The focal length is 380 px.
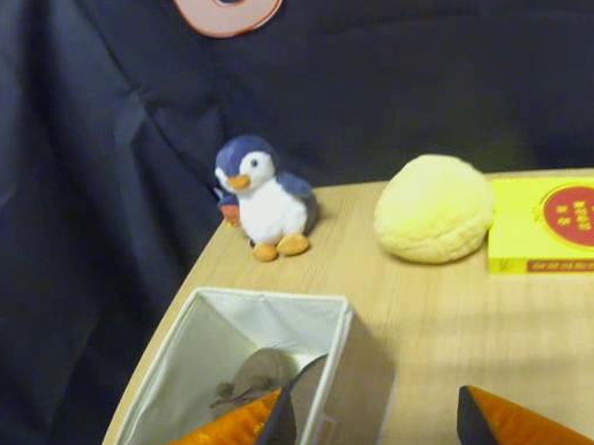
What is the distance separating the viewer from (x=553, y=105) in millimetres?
513

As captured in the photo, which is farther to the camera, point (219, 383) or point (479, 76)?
point (479, 76)

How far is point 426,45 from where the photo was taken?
0.558m

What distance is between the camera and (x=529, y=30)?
17.40 inches

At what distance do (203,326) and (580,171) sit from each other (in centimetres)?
68.7

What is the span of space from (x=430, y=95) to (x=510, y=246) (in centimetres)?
36.5

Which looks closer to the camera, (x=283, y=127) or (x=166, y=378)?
(x=166, y=378)

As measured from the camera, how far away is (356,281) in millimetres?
556

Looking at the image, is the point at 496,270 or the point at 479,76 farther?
the point at 479,76

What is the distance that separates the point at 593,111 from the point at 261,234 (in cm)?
63.2

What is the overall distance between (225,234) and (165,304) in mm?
474

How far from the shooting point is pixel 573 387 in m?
0.286

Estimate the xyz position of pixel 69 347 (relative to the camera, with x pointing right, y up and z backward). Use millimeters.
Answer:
(-576, -327, -761)

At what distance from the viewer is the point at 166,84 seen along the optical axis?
3.005ft

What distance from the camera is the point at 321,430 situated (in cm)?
24.6

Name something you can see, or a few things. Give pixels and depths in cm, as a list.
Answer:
- yellow round cushion (434, 209): 45.5 cm
- plush penguin (263, 200): 62.3 cm
- yellow flat box (581, 226): 40.7 cm
- open fabric storage box (346, 368): 29.0 cm
- grey shoe (260, 375): 42.5 cm

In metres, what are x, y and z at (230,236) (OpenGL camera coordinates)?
(-0.145, -0.034, -0.804)

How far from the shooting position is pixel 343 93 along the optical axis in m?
0.724
